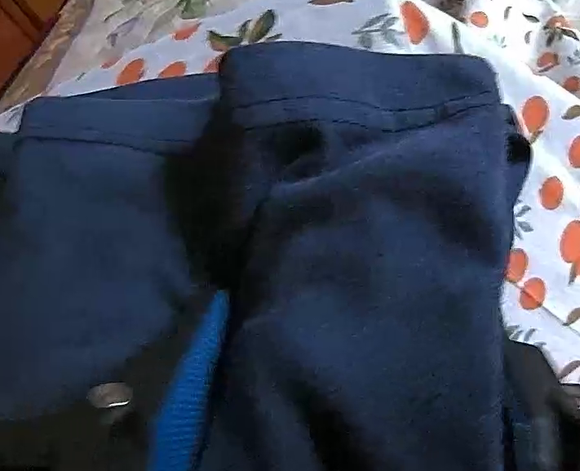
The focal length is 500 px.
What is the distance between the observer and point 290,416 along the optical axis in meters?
0.100

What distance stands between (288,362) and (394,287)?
0.027 m

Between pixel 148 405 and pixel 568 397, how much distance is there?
7.4 cm

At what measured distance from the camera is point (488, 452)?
0.083 meters

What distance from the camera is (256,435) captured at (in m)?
0.100

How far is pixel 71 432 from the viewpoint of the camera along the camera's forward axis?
7.6 cm

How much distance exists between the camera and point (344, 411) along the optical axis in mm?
95

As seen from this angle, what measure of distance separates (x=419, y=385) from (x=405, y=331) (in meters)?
0.012

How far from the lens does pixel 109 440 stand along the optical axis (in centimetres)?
7.5

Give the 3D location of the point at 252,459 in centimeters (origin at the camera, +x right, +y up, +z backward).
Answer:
(-0.8, -4.6, -9.9)

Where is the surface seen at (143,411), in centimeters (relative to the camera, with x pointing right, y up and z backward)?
(-2.6, -3.1, -8.3)

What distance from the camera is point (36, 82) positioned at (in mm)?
1015

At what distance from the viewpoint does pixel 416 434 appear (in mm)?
90

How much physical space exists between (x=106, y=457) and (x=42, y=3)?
155.1 centimetres

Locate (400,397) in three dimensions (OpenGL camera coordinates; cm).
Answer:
(2.1, -3.1, -9.4)

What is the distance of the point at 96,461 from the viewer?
69 millimetres
